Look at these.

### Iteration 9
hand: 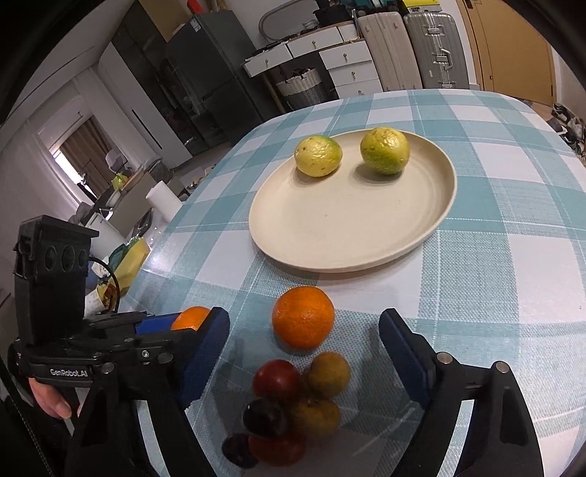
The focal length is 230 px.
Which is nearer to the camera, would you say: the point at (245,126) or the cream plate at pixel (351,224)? The cream plate at pixel (351,224).
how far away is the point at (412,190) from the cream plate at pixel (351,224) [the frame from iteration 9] 71mm.
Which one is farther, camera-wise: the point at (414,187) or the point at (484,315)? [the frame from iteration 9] The point at (414,187).

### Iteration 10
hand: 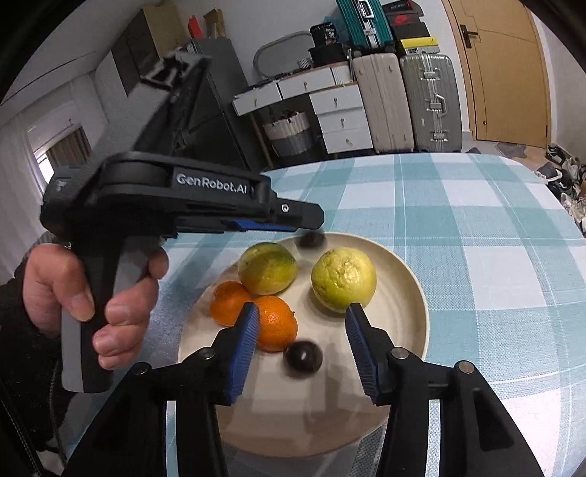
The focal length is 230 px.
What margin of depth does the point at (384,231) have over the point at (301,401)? 120mm.
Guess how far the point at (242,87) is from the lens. 1800mm.
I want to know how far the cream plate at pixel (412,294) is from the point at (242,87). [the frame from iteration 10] 2265mm.
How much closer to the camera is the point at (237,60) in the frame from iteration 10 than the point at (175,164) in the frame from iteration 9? 1276mm.

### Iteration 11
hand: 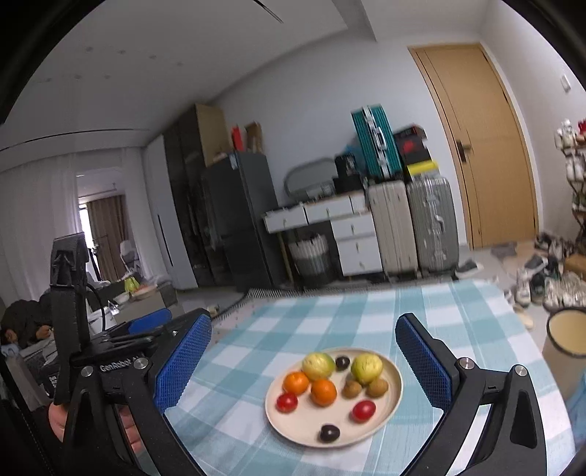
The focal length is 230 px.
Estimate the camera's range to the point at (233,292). 2678mm.
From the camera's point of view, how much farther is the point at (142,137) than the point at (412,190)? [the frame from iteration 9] 2309mm.
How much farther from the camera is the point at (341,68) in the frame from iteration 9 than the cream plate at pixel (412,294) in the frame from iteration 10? 1124mm.
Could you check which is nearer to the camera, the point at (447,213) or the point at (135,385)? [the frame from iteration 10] The point at (135,385).
